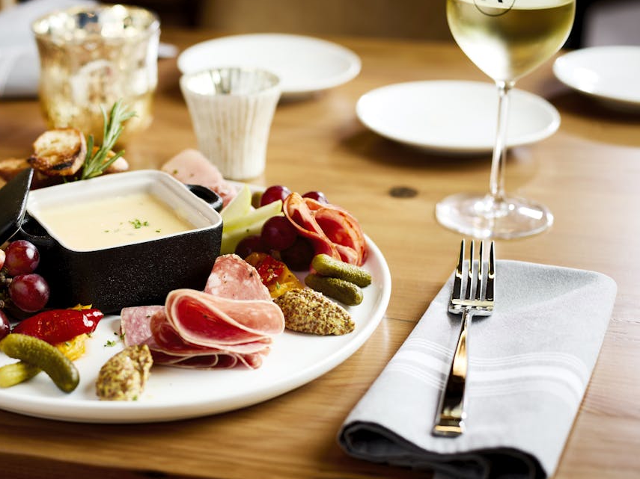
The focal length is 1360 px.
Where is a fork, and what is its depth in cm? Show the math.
Pixel: (465, 306)
Opposite edges: (446, 435), (482, 241)
Apparent span = √((482 − 446)² + (435 − 241)²) = 197 px
Actual span ≈ 11.7 cm
Depth = focal length × actual span ÷ apparent span = 1360 × 11.7 ÷ 197 = 80.8 cm
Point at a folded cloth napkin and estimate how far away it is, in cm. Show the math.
Pixel: (497, 389)
Opposite edges: (381, 462), (613, 285)
Apparent span = √((613 − 381)² + (462 − 285)²) = 292 px
Actual span ≈ 15.5 cm
Depth = focal length × actual span ÷ apparent span = 1360 × 15.5 ÷ 292 = 72.2 cm
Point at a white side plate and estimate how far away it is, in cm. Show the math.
Pixel: (453, 116)
Opposite edges: (356, 110), (559, 122)
Apparent span = √((559 − 356)² + (122 − 110)²) = 203 px
Actual span ≈ 17.2 cm
Depth = focal length × actual span ÷ apparent span = 1360 × 17.2 ÷ 203 = 115.2 cm
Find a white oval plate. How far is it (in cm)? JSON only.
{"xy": [104, 341], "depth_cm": 78.3}
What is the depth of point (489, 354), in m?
0.756
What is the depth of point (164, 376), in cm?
74.4
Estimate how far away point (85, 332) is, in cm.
77.5
